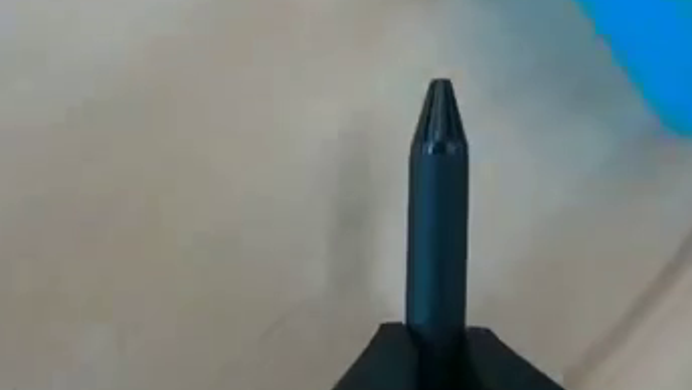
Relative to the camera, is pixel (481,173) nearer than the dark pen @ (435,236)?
No.
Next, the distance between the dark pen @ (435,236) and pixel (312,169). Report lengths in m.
That's roughly 0.044 m.
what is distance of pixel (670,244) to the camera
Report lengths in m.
I'd say 0.156 m.
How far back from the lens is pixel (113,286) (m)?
It's about 0.125 m away.
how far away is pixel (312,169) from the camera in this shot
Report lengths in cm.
Depth: 13.6 cm.
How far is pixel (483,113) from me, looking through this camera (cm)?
About 14.6 cm from the camera.
